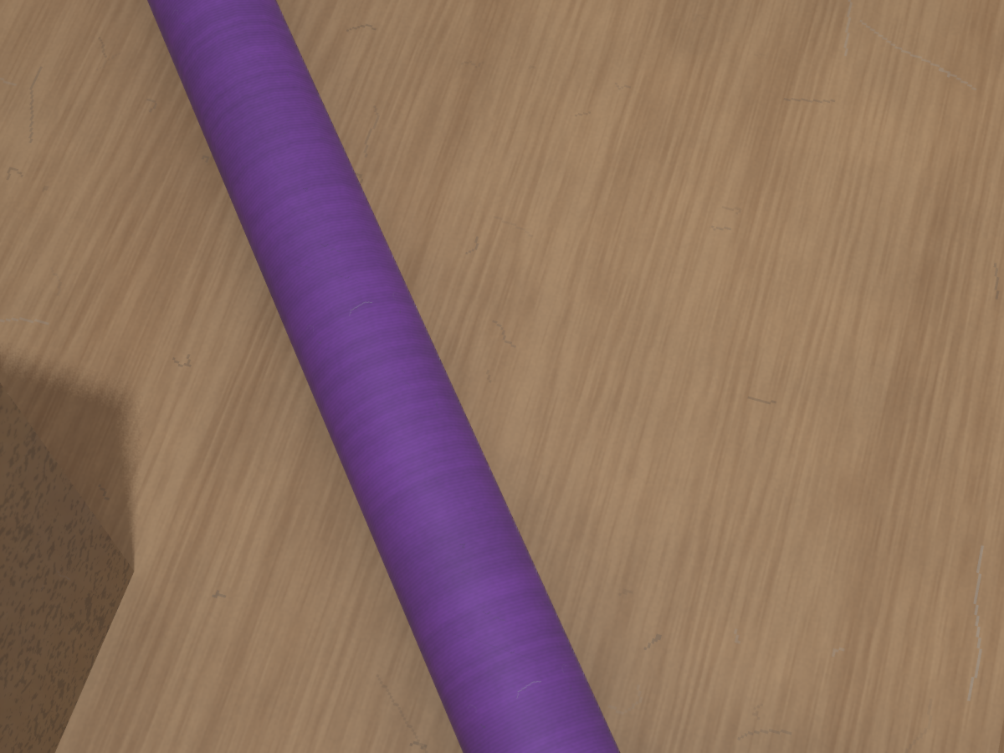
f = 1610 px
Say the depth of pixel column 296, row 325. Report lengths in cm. 30.4
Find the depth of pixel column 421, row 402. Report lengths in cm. 29.3
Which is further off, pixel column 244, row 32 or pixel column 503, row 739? pixel column 244, row 32
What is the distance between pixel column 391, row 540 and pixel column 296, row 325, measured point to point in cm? 4.7
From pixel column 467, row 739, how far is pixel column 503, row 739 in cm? 0.8
